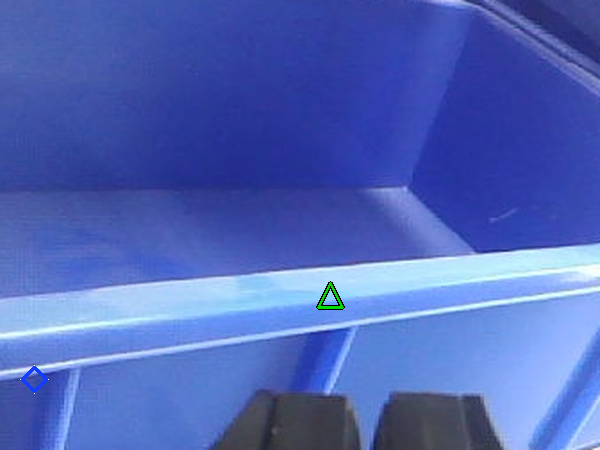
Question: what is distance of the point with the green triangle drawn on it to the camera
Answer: 303 millimeters.

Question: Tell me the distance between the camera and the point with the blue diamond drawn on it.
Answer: 260 millimeters.

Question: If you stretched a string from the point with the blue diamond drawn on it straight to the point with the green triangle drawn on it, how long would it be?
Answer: 100 millimeters.

